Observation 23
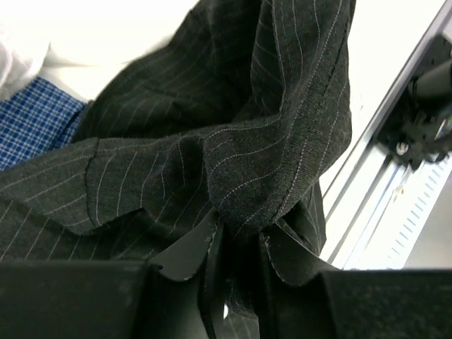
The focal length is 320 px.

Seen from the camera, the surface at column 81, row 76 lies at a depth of 30.5 cm.
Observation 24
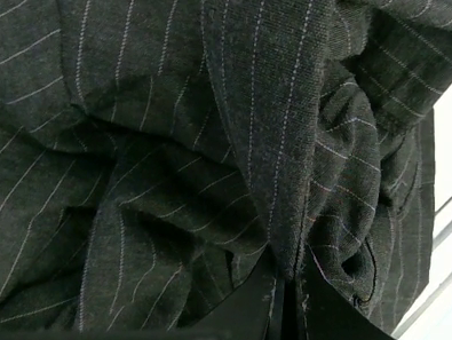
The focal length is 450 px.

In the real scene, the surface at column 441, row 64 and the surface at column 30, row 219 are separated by 17.4 cm, point to point.
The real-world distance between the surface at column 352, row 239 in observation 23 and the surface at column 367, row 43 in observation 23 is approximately 24.8 cm.
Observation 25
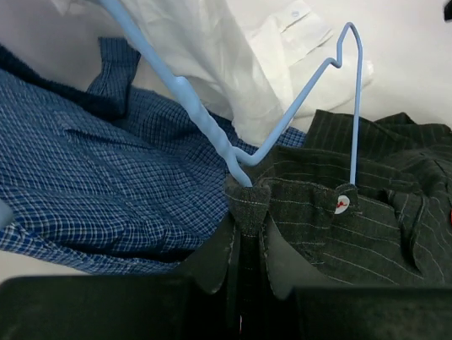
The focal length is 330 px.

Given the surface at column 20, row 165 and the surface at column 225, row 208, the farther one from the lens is the surface at column 225, row 208.
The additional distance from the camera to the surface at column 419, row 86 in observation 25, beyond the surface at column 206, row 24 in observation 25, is 21.1 cm.
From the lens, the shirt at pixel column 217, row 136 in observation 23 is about 12.2 cm away.
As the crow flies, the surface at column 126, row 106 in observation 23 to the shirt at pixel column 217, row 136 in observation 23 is 18.6 cm.
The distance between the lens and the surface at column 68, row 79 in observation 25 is 66.7 cm.
